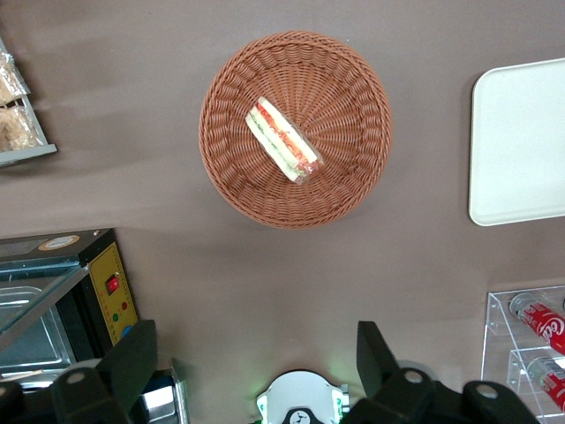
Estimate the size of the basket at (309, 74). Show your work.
Physical span ≈ 29.1 cm
Opposite edges: (251, 218), (339, 43)
Apparent span = √((339 - 251)² + (218 - 43)²) = 196 px
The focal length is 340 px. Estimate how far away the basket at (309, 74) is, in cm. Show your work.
Distance from the camera = focal length × physical span / apparent span = 340 × 29.1 / 196 = 50.5 cm
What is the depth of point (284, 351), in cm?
71.7
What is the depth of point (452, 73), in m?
0.542
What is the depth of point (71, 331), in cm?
55.0
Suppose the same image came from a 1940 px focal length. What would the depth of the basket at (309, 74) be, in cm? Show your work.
Distance from the camera = focal length × physical span / apparent span = 1940 × 29.1 / 196 = 288.0 cm
